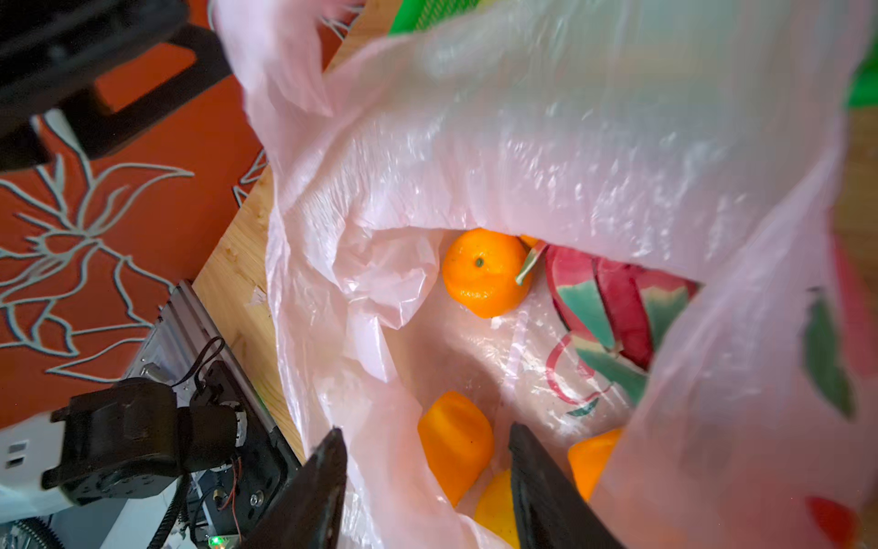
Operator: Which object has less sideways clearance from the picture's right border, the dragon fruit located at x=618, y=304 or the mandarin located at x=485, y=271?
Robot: The dragon fruit.
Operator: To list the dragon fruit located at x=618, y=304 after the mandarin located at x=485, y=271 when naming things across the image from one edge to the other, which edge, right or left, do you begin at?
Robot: Left.
